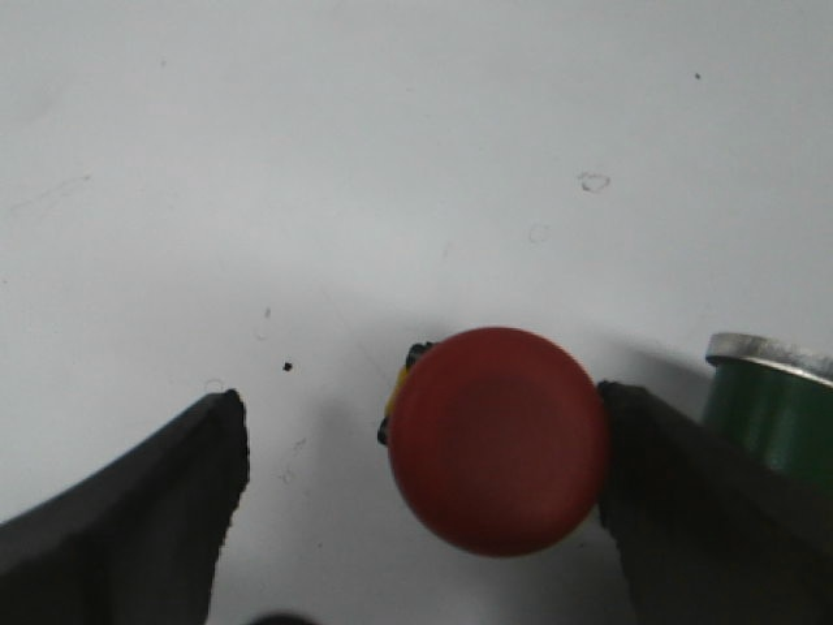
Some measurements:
[INFO] the red button physical width: 0.038 meters
